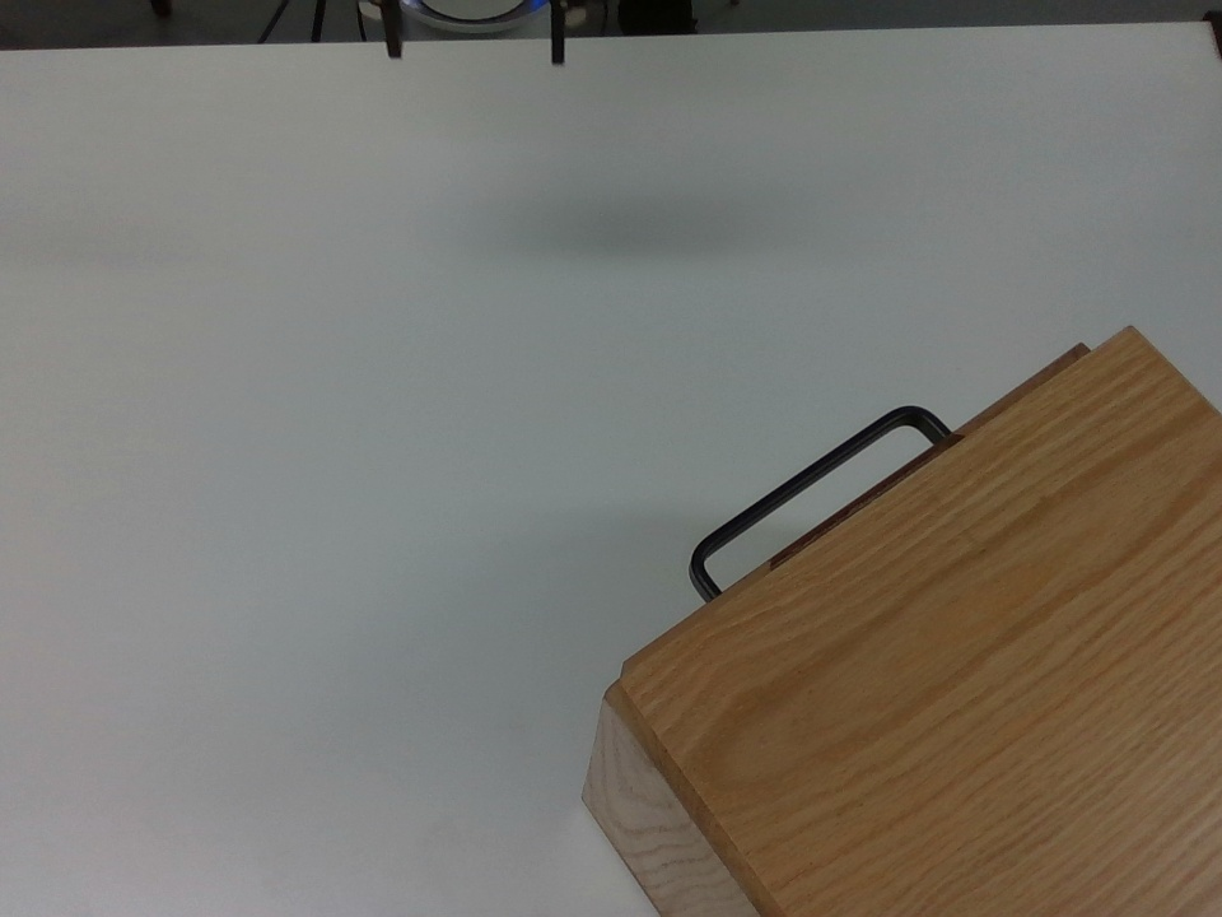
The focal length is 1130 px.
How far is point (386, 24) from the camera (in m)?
0.63
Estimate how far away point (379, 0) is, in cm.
61.4
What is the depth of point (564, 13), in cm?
61.4
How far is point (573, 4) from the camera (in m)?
0.61
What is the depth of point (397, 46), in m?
0.64
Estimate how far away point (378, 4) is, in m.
0.62
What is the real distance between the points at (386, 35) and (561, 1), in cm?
10.5
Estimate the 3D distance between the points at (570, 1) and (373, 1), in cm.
10.8
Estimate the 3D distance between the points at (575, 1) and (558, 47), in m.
0.03
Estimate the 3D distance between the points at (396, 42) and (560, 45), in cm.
9.3
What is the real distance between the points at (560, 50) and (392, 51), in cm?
9.6
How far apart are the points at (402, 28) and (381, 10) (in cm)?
2.7
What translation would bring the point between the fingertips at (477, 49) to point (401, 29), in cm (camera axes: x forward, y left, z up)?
-0.8, 4.3, 0.8
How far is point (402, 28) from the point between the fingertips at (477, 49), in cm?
4.4
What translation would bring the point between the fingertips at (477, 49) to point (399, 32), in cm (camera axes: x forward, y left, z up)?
-1.3, 4.4, 0.5
